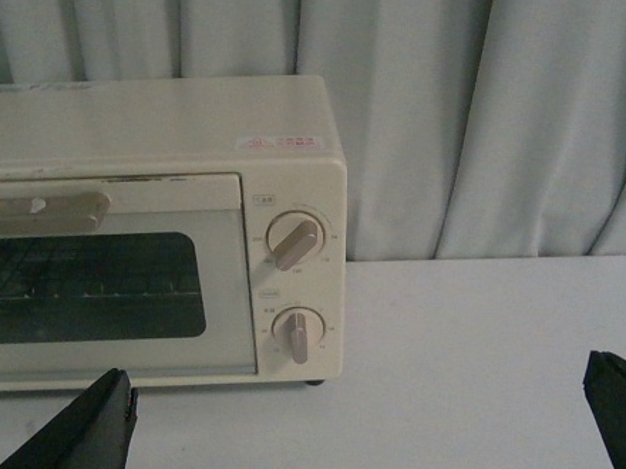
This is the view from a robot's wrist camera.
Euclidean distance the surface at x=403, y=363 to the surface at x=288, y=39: 28.8 centimetres.
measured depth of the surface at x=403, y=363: 45.9 centimetres.
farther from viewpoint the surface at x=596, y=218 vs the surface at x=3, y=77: The surface at x=596, y=218.
